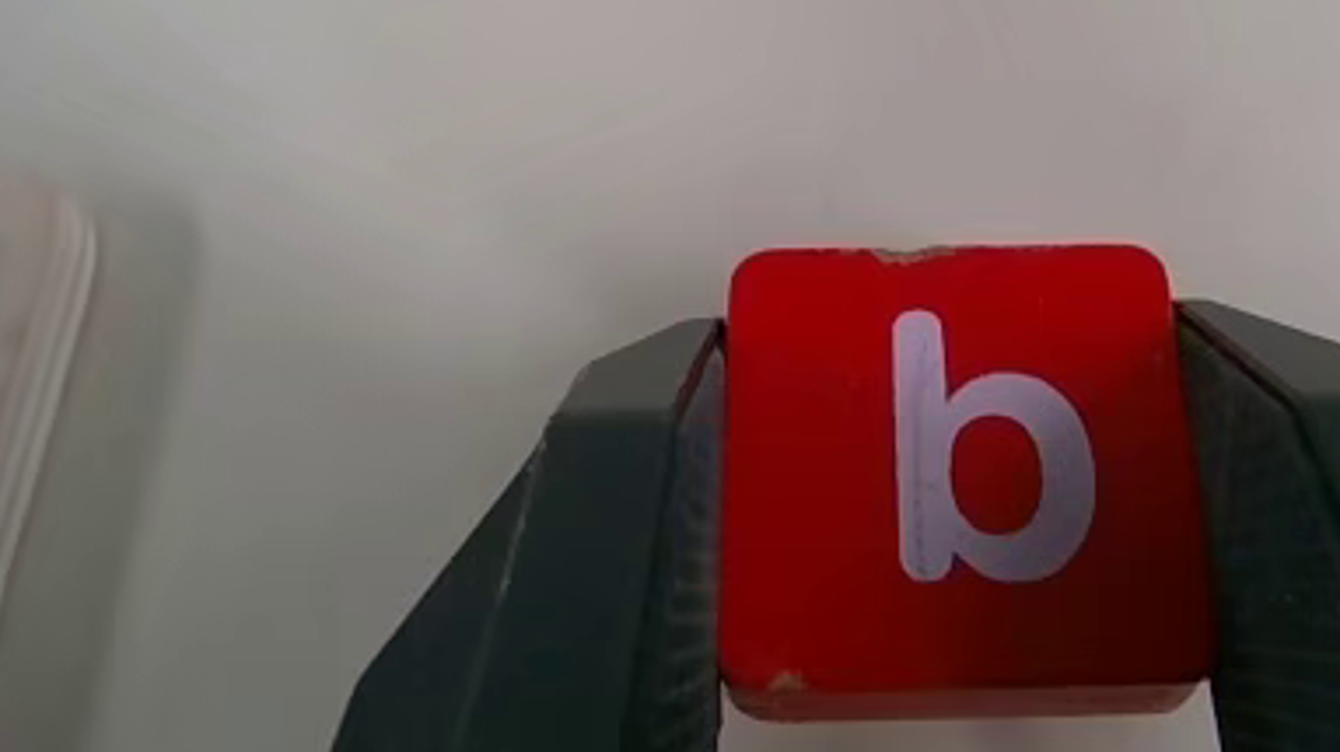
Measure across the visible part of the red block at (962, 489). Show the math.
Physical size: about 3.2 cm
Opposite edges: (957, 249), (967, 710)
Size in pixels = sqrt((967 - 957)^2 + (710 - 249)^2) = 461 px
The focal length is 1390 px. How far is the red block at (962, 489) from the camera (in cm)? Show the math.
Depth = focal length * physical size / size in pixels = 1390 * 3.2 / 461 = 9.6 cm
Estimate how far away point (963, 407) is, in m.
0.095
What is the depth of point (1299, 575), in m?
0.072
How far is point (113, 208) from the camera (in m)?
0.127
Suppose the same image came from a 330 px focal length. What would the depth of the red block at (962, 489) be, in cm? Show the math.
Depth = focal length * physical size / size in pixels = 330 * 3.2 / 461 = 2.3 cm
